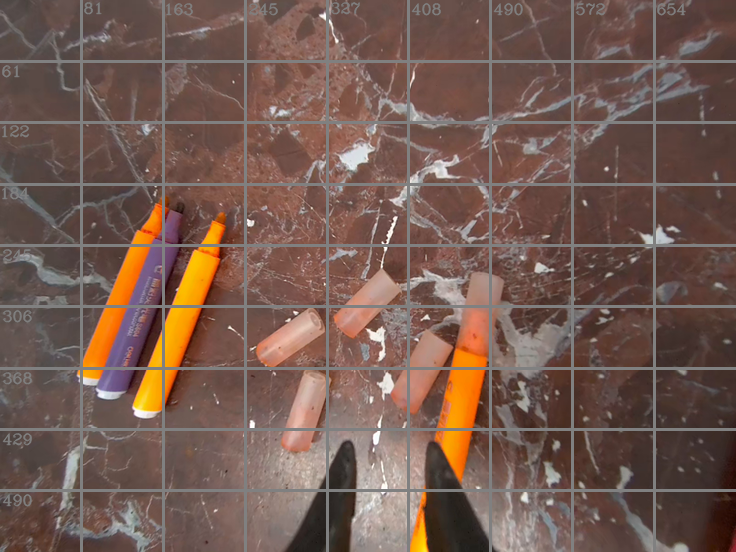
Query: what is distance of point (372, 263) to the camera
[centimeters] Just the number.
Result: 17.4
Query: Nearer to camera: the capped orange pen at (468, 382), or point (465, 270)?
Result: capped orange pen at (468, 382)
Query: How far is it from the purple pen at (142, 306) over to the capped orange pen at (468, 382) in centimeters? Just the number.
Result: 20.1
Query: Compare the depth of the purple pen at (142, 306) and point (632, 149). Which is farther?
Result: purple pen at (142, 306)
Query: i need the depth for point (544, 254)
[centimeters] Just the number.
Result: 14.8
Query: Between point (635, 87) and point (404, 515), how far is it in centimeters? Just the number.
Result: 22.7
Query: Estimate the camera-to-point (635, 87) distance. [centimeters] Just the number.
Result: 14.6
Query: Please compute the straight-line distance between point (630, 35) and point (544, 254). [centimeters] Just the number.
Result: 11.4
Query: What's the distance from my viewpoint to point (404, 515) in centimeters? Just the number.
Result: 14.9
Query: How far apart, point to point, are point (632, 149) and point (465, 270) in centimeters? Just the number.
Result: 9.6
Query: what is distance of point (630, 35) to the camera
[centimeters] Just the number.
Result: 15.0
